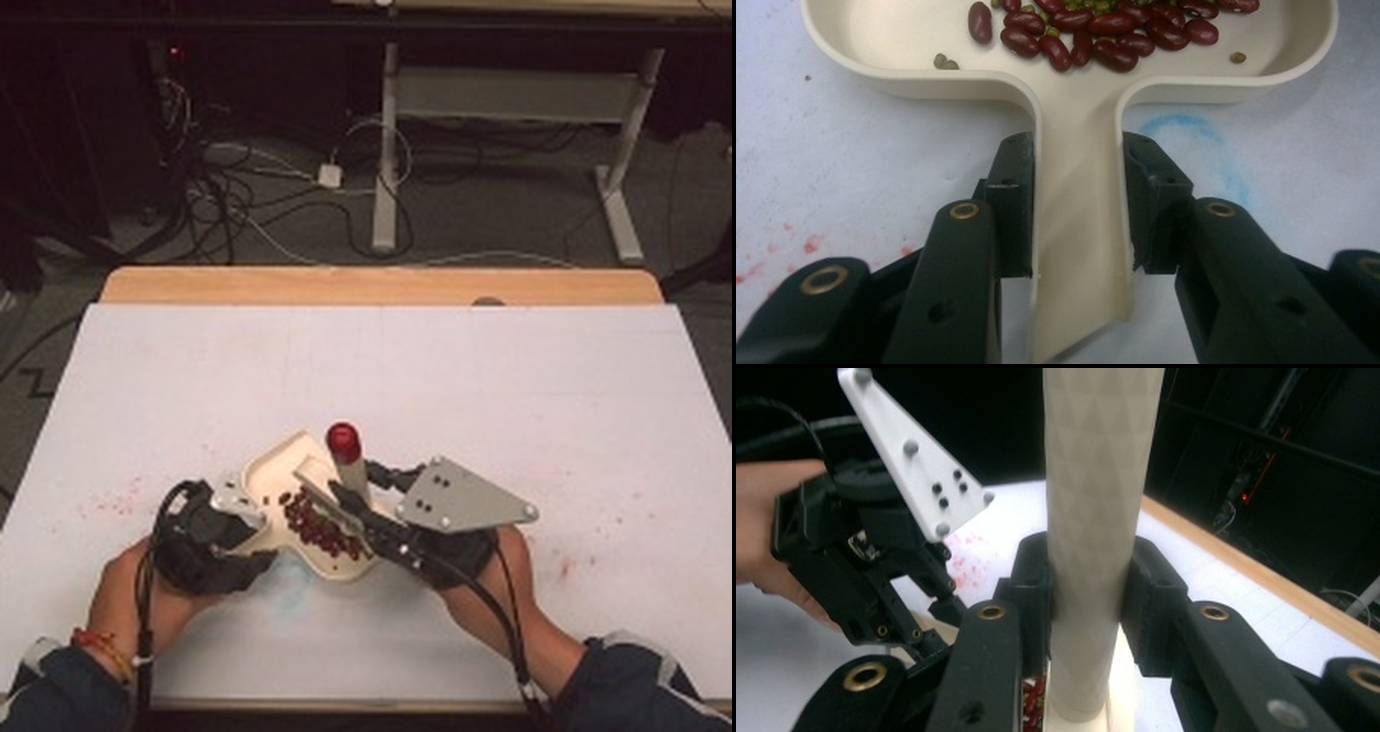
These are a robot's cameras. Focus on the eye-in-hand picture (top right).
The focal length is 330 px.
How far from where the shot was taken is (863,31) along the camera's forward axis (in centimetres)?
11.8

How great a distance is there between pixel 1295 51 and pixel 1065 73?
79mm

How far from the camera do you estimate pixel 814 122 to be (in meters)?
0.121

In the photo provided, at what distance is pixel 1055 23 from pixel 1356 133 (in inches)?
4.71

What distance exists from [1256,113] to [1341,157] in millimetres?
35

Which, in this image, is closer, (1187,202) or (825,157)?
(1187,202)

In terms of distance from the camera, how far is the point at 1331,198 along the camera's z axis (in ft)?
0.389

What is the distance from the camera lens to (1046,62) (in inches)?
4.60

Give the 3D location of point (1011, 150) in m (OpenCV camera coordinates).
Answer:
(-0.013, -0.009, 0.091)

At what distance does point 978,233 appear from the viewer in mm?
65

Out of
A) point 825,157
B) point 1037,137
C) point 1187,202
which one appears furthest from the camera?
point 825,157

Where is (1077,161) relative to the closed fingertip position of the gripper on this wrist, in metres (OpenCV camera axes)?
(0.001, -0.002, 0.000)

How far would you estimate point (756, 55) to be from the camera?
0.125 m

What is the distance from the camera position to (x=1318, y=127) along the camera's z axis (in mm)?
123

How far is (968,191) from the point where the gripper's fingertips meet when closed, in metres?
0.039

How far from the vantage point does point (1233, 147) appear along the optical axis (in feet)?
0.398

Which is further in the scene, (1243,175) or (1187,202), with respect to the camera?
(1243,175)

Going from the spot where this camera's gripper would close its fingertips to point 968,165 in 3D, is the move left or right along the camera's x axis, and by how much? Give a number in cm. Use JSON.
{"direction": "left", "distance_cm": 3.7}

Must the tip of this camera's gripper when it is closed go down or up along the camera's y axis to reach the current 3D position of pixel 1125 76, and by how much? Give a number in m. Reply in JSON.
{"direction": "up", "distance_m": 0.033}

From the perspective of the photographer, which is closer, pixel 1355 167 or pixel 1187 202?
pixel 1187 202

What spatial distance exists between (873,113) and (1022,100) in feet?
0.196

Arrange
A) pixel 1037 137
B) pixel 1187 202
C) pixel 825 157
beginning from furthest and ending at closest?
pixel 825 157 > pixel 1037 137 > pixel 1187 202

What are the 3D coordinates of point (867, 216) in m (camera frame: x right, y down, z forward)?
(-0.067, 0.012, 0.114)

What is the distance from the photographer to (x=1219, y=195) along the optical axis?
118 mm

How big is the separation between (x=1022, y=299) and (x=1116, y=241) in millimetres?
34

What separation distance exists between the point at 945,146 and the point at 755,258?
0.244 ft

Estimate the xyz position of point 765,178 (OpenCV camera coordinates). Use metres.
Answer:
(-0.105, -0.001, 0.117)
